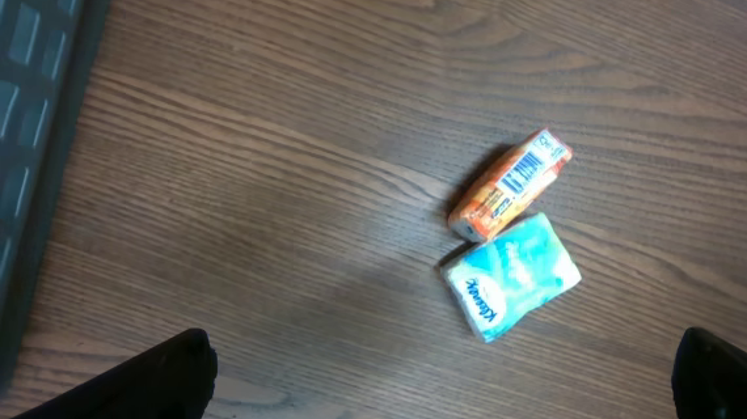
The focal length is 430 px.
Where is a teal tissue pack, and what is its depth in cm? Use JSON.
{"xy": [517, 270], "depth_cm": 26.3}
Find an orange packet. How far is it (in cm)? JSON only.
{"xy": [519, 176], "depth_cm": 24.6}
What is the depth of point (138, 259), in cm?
26.4
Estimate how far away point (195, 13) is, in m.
0.28
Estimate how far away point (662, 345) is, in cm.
30.4
